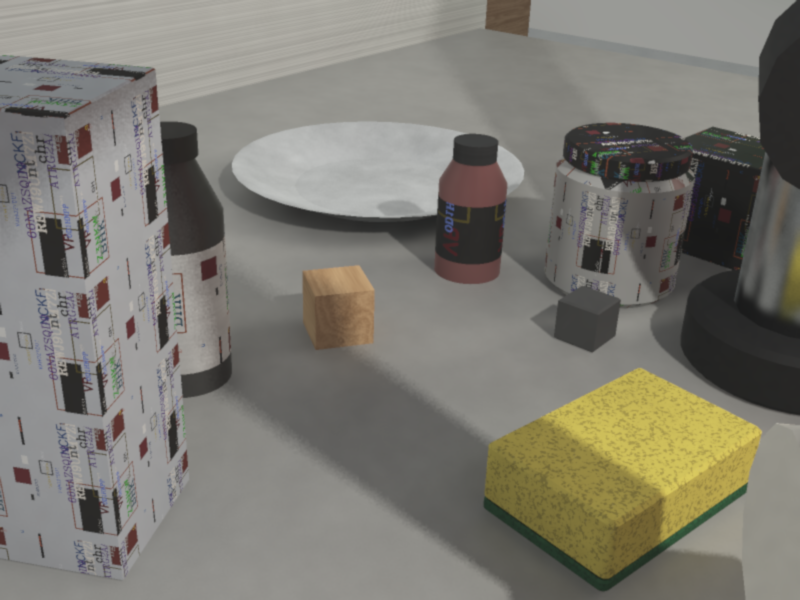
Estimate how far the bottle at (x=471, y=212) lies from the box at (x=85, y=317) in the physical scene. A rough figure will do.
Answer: 34 cm
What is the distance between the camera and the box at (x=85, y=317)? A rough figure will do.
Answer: 34 cm
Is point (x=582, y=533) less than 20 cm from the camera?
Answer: no
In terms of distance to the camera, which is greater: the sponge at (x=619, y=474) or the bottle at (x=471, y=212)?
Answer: the bottle
